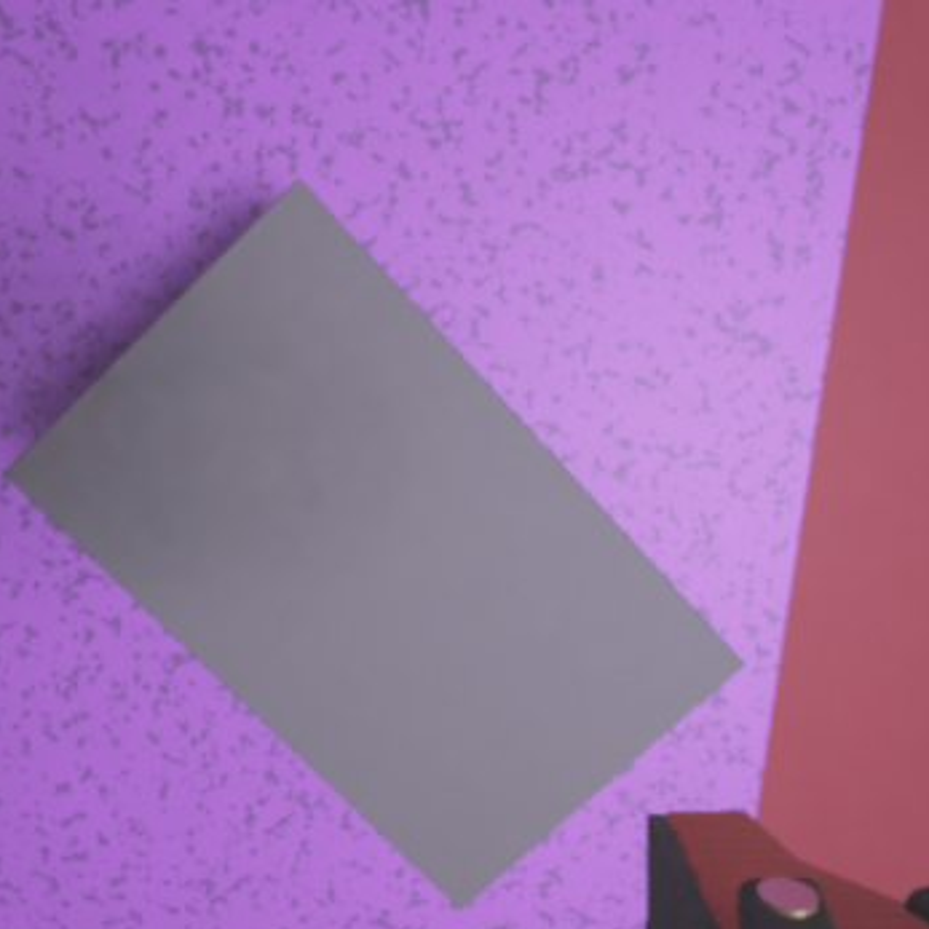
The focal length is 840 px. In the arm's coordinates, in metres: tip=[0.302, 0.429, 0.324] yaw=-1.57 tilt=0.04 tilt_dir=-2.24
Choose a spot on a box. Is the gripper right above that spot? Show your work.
Box: pixel (373, 550)
Going straight down, the gripper lands at: (375, 526)
Offset right in the picture ≈ -0.001 m
Offset up in the picture ≈ -0.010 m
Picture right, in the arm's axes = (cos(yaw), sin(yaw)) = (cos(-1.57), sin(-1.57)) = (0.001, -1.000)
Picture up, in the arm's axes = (-sin(yaw), cos(yaw)) = (1.000, 0.001)
Move = offset right × picture right + offset up × picture up = -0.001 × (0.001, -1.000) + (-0.010) × (1.000, 0.001) = (-0.010, 0.001) m
New position = tip + move = (0.302, 0.429) + (-0.010, 0.001) = (0.292, 0.430) m
Distance to move = √((-0.010)² + 0.001²) = 0.010 m
Lined up (within 0.02 m)? 0.010 < 0.02, so yes
